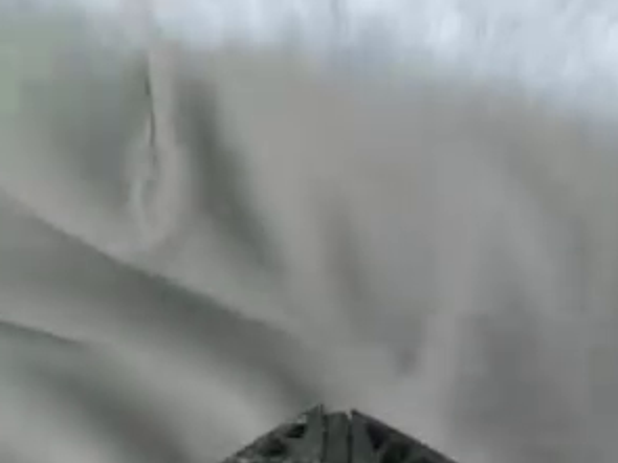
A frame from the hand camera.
camera to the point at (162,13) distance pls
Round it.
16 centimeters.
camera to the point at (137,254) distance pls
Round it.
17 centimeters.
camera to the point at (15,332) distance pls
Round it.
17 centimeters.
camera to the point at (583,151) distance pls
Round it.
16 centimeters.
camera to the point at (545,133) distance pls
Round it.
16 centimeters.
